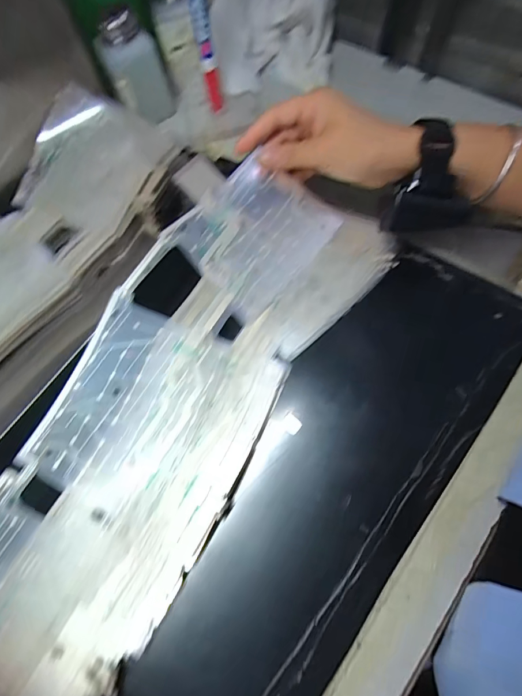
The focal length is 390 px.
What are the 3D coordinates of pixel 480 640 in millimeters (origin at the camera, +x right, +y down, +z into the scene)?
(123, 164, 211)

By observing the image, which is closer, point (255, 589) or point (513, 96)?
point (255, 589)

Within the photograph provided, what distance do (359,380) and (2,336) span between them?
318 mm

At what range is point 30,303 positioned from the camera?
0.36 m

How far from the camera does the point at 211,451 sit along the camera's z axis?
0.964ft

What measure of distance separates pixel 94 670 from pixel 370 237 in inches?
15.25

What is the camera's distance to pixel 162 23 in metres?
0.43

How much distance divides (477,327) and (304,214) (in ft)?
0.58

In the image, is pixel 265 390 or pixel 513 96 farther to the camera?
pixel 513 96

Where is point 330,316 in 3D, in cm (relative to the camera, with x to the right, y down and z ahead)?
(6.0, -2.6, 33.8)

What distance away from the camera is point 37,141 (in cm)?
40.4

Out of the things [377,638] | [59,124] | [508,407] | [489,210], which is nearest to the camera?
[377,638]

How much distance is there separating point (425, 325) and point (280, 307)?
12.5 cm

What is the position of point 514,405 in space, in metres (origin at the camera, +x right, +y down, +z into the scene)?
(0.192, 0.044, 0.295)

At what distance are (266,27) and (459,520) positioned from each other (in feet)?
1.82

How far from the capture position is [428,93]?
45.5 centimetres

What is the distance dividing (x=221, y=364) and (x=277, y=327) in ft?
0.19

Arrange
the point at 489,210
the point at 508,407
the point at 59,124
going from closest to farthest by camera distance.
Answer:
the point at 508,407 < the point at 489,210 < the point at 59,124

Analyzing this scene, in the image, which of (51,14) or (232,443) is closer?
(232,443)

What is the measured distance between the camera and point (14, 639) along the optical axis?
0.796ft

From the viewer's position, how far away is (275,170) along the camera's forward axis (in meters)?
0.36

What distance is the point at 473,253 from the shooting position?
1.156 ft

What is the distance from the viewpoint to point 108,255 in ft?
1.28
